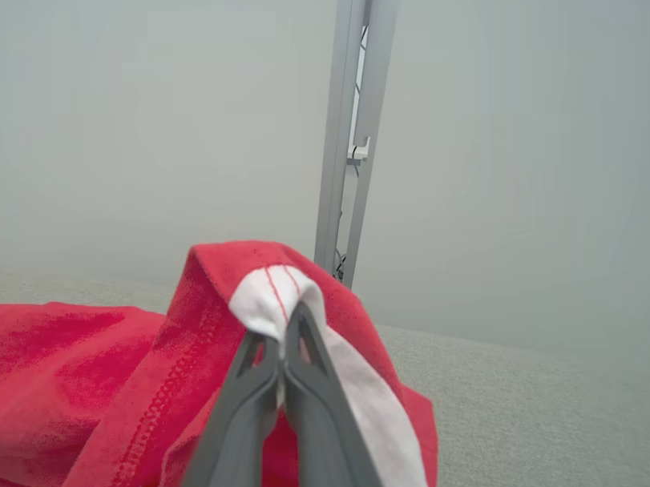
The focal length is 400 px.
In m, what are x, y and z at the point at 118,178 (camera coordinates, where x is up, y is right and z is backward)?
(0.111, -0.347, -0.636)

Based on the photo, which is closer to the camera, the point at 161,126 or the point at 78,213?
the point at 161,126

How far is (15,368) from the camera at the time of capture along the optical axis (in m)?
0.156

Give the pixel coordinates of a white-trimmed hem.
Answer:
(263,295)

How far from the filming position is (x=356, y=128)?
0.580 metres

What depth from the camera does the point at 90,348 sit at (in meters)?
0.162

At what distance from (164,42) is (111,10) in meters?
0.089

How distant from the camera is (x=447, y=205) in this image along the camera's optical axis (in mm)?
593

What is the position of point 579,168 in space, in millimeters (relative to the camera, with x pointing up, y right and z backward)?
(93, 319, -547)

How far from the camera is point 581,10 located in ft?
1.624

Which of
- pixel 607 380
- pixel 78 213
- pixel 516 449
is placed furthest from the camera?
pixel 78 213

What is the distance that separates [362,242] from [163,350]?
0.534 m

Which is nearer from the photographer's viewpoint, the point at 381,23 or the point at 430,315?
the point at 381,23

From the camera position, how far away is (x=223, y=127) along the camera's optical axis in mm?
592

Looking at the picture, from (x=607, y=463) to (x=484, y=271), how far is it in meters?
0.377

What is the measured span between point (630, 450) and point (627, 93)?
0.423 m

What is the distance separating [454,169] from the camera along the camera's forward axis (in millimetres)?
576

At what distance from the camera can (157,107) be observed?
0.591 metres
